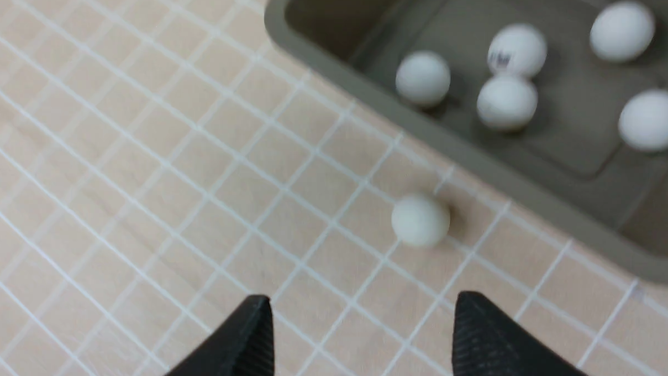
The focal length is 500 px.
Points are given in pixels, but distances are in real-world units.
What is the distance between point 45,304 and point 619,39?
1.533ft

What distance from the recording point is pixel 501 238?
0.35 m

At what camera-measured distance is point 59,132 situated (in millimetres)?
440

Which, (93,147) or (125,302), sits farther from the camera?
(93,147)

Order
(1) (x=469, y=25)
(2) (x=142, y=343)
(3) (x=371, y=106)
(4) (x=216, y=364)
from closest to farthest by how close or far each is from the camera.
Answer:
(4) (x=216, y=364)
(3) (x=371, y=106)
(2) (x=142, y=343)
(1) (x=469, y=25)

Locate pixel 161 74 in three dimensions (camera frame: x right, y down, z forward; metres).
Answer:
(-0.149, -0.098, 0.441)

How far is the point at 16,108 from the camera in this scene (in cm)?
45.6

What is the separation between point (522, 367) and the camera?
80 mm

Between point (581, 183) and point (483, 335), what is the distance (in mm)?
298

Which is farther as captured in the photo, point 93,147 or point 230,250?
point 93,147

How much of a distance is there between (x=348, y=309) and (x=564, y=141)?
197 millimetres

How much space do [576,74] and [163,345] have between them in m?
0.37

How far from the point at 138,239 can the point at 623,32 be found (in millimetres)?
386

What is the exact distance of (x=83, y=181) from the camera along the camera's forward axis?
421 millimetres

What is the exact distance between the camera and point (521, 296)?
13.25 inches

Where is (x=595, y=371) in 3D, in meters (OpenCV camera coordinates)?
(0.167, 0.118, 0.316)

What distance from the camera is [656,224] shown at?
0.985 feet

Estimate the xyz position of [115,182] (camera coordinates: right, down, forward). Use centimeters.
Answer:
(-17.8, -0.4, 41.6)

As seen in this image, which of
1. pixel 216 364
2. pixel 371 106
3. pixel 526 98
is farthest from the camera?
pixel 526 98

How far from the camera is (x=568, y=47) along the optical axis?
1.253ft

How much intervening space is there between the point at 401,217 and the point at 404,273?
47mm

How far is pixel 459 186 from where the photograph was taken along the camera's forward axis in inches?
14.42

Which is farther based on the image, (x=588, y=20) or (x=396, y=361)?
(x=588, y=20)
